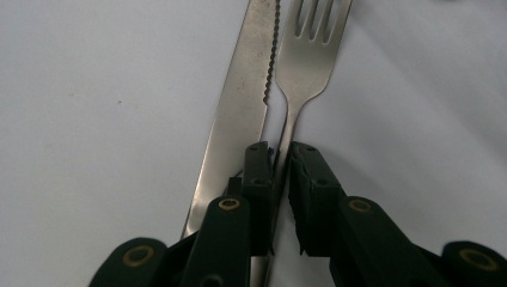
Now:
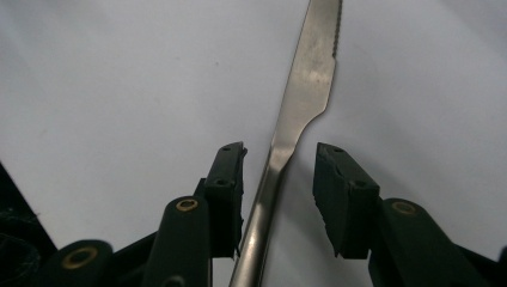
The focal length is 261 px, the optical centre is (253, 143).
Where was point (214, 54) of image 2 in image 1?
[118, 86]
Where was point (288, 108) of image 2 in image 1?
[208, 153]
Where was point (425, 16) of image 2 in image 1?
[358, 44]
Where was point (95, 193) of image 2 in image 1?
out of view
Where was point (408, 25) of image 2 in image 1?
[340, 55]
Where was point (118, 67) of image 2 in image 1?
out of view
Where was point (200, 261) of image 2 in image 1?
on the gripper
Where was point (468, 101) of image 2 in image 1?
[400, 143]
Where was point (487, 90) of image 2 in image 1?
[419, 131]
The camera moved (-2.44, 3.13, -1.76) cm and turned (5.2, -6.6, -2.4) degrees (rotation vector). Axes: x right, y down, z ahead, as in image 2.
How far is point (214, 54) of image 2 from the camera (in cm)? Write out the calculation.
Match in image 1: (118, 86)
Lens distortion: small
Corrected for the turn = (118, 86) rotated by (-5.2, 6.6, 2.4) degrees = (158, 108)
Parallax in x = 158 − 214 = -56 px
Pixels from centre = 158 − 253 = -95 px
Depth = (focal length × move right − pixels from centre × move ahead) ÷ parallax = (261 × (-2.44) − (-95) × (-1.76)) ÷ (-56) = (-636.84 − 167.2) ÷ (-56) = -804.04 ÷ (-56) = 14.4 cm
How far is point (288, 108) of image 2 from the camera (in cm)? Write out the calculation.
Match in image 1: (208, 153)
Lens distortion: small
Corrected for the turn = (208, 153) rotated by (-5.2, 6.6, 2.4) degrees = (237, 175)
Parallax in y = 175 − 108 = 67 px
Pixels from centre = 175 − 143 = 32 px
Depth = (focal length × move down − pixels from centre × move ahead) ÷ parallax = (261 × 3.13 − 32 × (-1.76)) ÷ 67 = (816.93 − (-56.32)) ÷ 67 = 873.25 ÷ 67 = 13.0 cm
